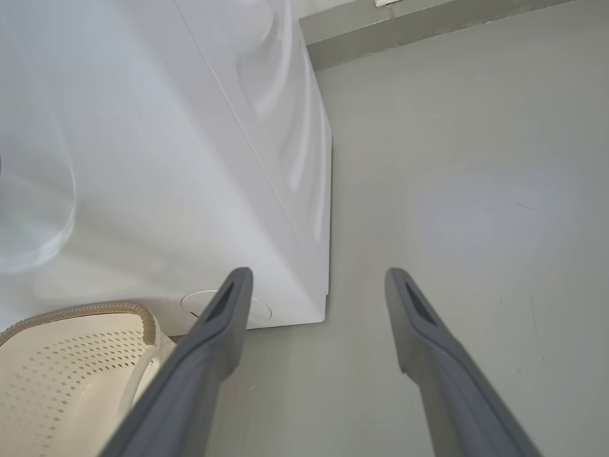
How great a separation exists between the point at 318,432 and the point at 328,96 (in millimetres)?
679

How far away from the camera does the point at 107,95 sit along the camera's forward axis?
18.4cm

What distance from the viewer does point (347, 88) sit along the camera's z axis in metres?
0.775

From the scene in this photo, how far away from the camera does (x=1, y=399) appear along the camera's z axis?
407 mm

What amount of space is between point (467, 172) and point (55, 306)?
0.592m

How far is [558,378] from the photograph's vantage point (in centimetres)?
31.0

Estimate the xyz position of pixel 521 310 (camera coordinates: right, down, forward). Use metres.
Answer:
(0.237, 0.090, 0.359)

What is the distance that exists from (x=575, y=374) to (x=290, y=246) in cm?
29.6

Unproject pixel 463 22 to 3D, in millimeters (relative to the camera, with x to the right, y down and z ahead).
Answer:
(363, -470, 739)

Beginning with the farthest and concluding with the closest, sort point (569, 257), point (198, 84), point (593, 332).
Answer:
1. point (569, 257)
2. point (593, 332)
3. point (198, 84)

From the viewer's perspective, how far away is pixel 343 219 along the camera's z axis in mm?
528

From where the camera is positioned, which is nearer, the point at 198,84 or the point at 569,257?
the point at 198,84

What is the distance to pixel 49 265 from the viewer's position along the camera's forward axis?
33.3 centimetres

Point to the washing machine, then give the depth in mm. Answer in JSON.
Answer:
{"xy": [178, 149], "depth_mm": 211}

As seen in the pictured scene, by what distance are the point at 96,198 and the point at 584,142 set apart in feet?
1.969

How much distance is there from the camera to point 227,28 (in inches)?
10.27

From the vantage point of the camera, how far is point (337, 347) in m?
0.408

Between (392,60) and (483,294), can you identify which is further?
(392,60)
